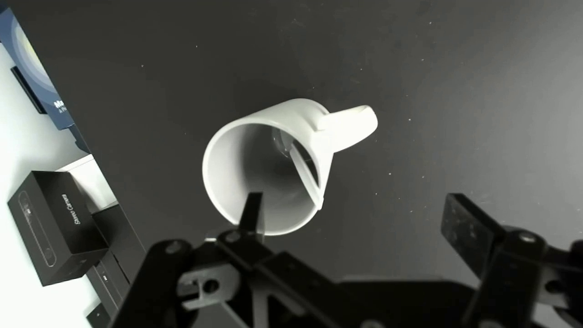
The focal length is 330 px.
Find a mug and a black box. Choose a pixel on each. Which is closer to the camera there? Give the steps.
Mug: at (248, 167), depth ≈ 29.0 cm
Black box: at (65, 245), depth ≈ 60.4 cm
Comparison: 29.0 < 60.4
Answer: mug
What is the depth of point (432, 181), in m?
0.323
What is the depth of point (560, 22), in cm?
25.6
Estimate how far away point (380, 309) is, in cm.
8.4
